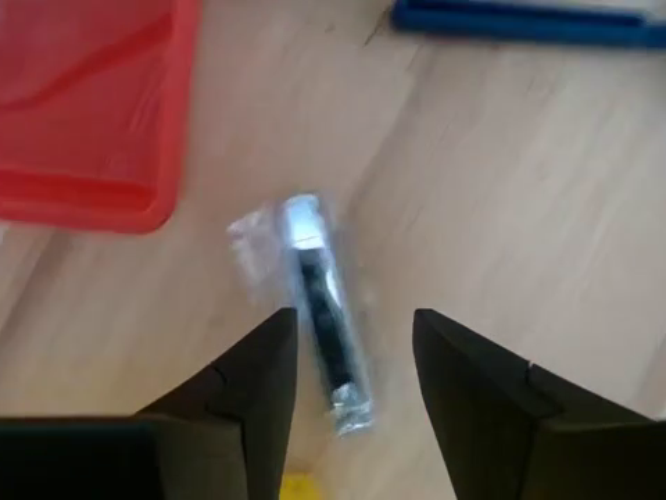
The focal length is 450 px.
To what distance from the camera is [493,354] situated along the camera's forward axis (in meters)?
0.080

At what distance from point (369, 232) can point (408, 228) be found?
13 millimetres

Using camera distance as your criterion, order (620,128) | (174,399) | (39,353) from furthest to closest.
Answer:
(620,128) → (39,353) → (174,399)

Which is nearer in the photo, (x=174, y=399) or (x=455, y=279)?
(x=174, y=399)

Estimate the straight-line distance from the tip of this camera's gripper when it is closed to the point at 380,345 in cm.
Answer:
4.5

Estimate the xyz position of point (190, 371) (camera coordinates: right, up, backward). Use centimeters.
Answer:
(-4.7, -4.0, -14.5)

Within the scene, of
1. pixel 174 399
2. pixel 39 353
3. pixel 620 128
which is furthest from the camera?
pixel 620 128

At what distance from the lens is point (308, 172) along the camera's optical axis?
0.482ft

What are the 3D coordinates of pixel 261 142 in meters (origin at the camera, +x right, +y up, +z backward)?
(-0.023, 0.035, -0.145)

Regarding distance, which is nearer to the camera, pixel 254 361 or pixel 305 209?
pixel 254 361

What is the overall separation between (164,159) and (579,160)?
0.139 m

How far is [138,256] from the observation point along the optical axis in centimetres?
14.1

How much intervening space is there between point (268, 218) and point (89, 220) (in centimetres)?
5.6

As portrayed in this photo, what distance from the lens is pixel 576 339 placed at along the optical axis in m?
0.160

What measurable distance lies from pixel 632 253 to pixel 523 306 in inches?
1.73

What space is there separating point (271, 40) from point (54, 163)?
7.8 cm

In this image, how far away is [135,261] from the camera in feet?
0.464

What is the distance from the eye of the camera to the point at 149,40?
138mm

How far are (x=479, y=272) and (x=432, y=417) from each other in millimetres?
72

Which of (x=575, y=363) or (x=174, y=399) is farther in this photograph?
(x=575, y=363)

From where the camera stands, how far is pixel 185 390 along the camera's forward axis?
0.067 meters

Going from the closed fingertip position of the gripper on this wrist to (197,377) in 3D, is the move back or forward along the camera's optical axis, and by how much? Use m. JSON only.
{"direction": "back", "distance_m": 0.039}

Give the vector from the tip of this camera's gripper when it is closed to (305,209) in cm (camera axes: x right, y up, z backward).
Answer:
(-1.5, 3.3, -3.7)

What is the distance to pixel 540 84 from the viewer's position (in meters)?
0.155

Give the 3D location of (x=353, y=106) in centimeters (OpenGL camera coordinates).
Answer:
(0.6, 4.7, -14.8)

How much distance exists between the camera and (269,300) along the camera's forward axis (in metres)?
0.147

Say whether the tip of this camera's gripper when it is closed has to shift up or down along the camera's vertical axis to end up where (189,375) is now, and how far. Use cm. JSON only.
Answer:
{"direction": "down", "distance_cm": 2.1}
